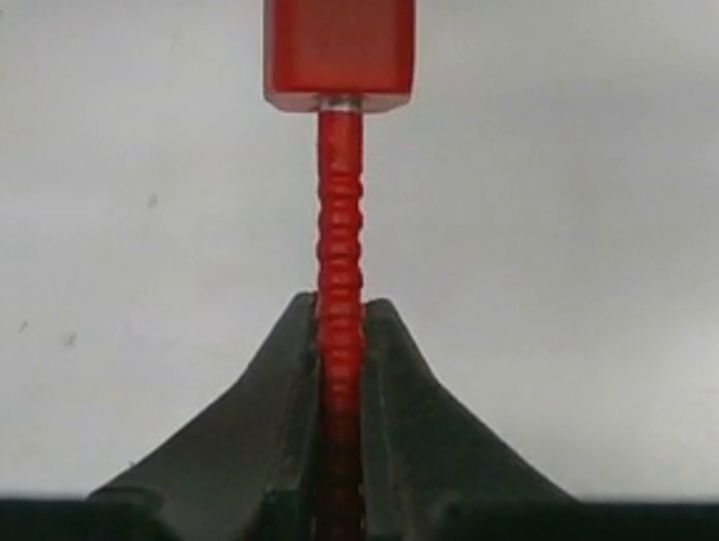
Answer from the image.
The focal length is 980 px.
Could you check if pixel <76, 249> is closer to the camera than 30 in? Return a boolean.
true

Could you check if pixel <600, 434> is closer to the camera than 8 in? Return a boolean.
false

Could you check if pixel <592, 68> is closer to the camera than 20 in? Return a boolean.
true

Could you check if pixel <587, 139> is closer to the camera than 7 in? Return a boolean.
false

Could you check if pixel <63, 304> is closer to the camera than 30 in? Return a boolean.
true

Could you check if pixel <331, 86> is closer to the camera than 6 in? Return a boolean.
true

